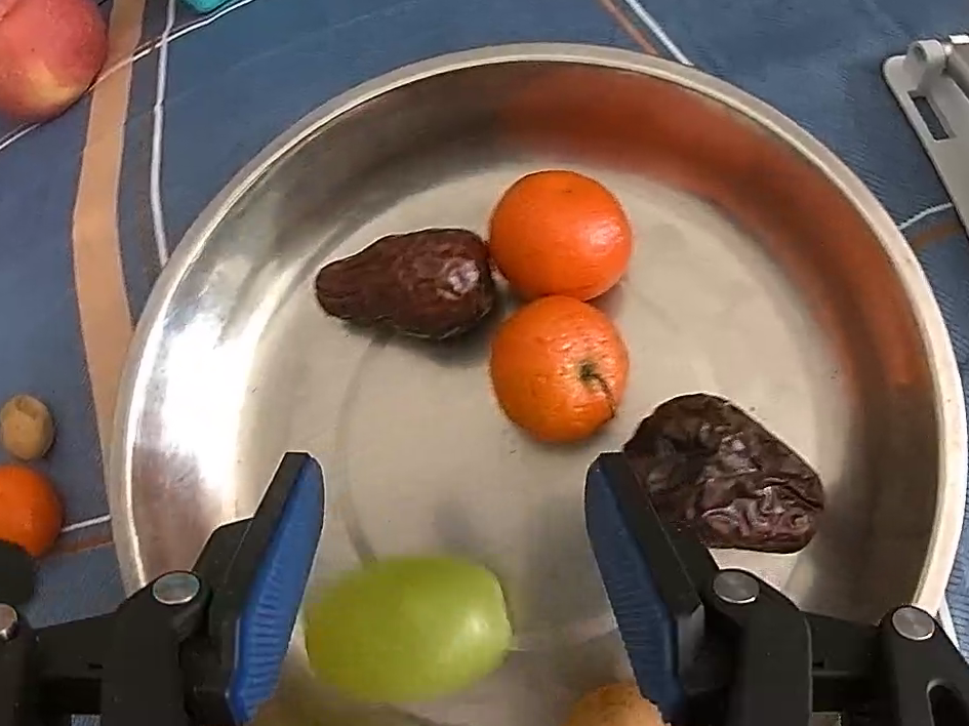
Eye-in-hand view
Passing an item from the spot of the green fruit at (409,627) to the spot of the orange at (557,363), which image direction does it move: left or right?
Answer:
right
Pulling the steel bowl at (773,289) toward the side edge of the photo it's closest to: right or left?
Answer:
right
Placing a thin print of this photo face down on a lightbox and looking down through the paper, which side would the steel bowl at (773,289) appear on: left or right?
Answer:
left
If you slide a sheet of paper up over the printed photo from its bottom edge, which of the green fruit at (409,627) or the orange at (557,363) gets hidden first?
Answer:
the green fruit
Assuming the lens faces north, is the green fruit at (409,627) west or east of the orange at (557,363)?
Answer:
west
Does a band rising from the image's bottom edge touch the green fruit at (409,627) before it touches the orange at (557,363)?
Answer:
yes
